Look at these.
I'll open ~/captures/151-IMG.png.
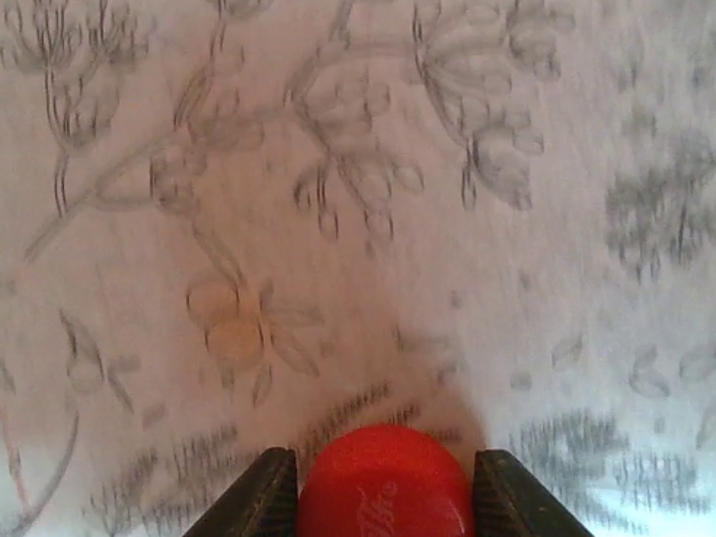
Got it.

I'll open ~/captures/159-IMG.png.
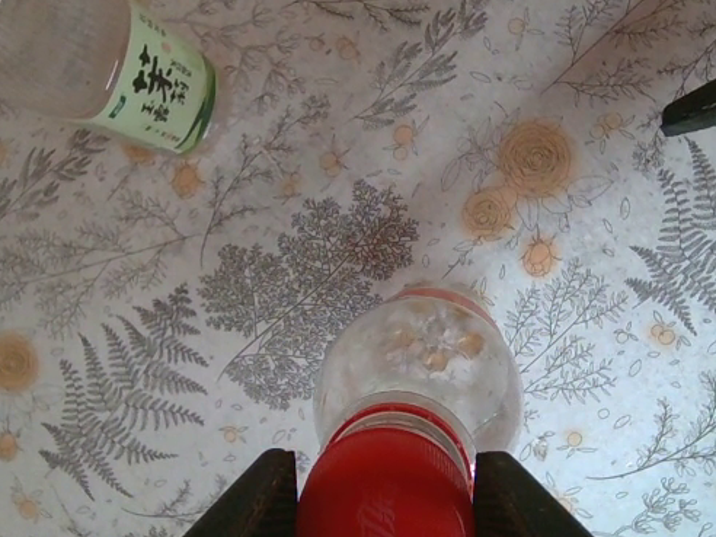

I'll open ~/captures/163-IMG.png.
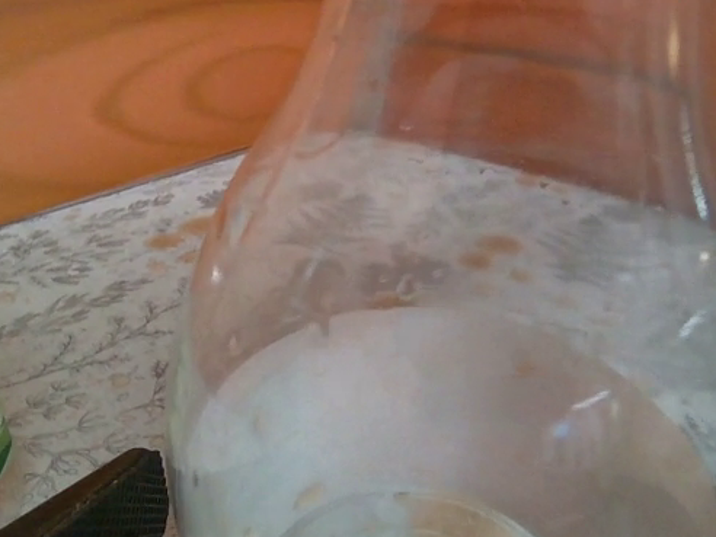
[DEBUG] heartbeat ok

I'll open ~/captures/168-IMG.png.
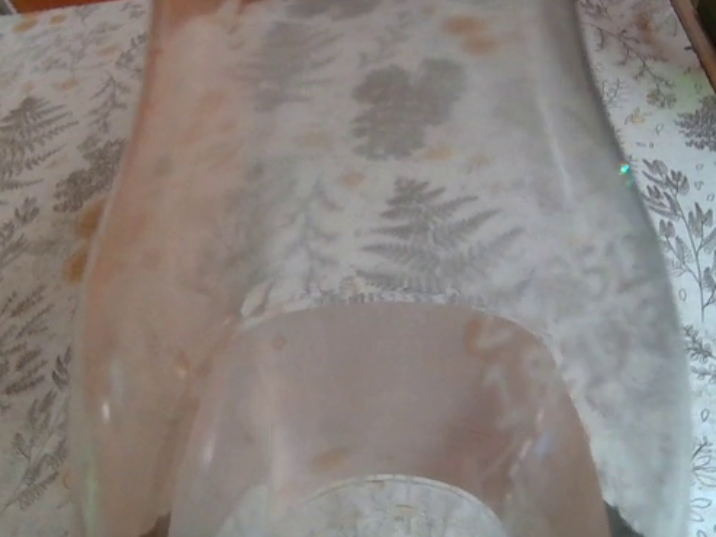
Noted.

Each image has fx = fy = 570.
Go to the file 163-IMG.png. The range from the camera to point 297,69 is 0.757 meters.
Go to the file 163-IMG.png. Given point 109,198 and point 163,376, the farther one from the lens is point 109,198.
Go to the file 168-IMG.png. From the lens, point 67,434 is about 0.267 meters away.
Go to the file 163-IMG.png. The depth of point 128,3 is 0.559 meters.
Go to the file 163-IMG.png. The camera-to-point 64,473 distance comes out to 0.260 meters.
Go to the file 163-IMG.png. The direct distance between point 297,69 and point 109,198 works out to 0.331 meters.
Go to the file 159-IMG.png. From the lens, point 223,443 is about 0.360 meters away.
